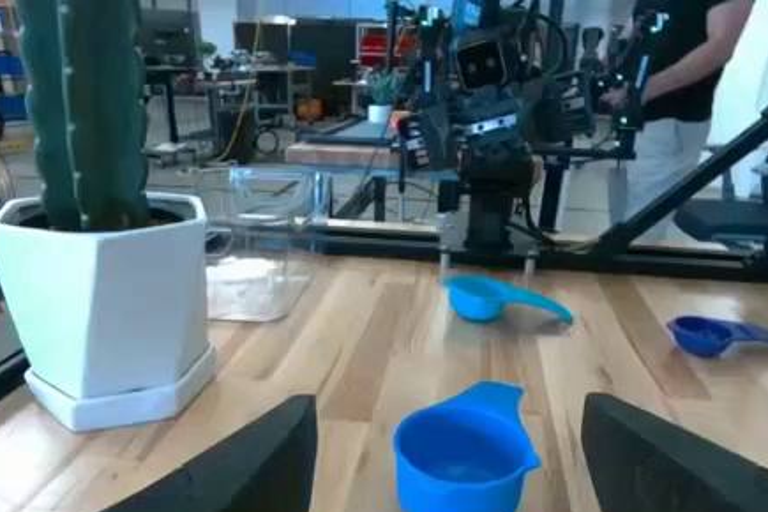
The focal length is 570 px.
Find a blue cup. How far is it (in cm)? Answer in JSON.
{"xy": [461, 442], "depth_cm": 35.5}
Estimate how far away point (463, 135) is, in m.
0.56
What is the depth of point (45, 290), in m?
0.35
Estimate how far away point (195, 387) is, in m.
0.43
